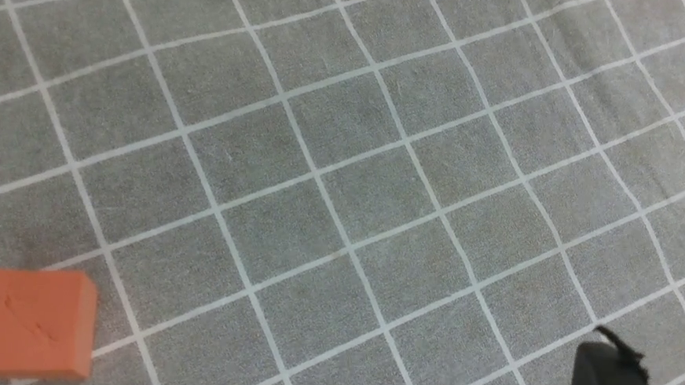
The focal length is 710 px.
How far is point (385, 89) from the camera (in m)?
0.348
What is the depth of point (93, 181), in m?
0.305
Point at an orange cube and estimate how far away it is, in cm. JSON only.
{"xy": [32, 324], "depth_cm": 25.4}
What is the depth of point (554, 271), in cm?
34.2
